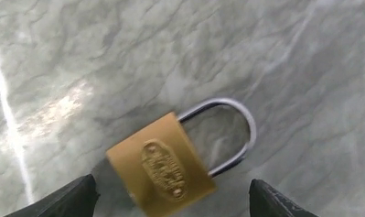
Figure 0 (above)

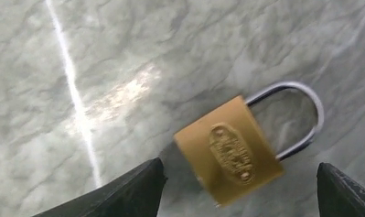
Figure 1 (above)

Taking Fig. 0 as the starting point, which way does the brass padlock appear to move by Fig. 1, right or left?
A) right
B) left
A) right
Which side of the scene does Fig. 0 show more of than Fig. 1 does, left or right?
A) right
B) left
A) right
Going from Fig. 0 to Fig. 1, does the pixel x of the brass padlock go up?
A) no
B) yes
B) yes
